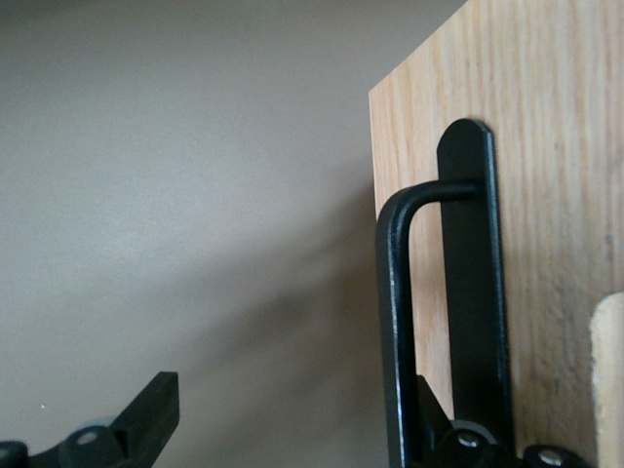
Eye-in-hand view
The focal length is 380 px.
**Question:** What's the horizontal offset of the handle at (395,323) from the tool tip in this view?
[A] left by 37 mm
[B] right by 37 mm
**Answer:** B

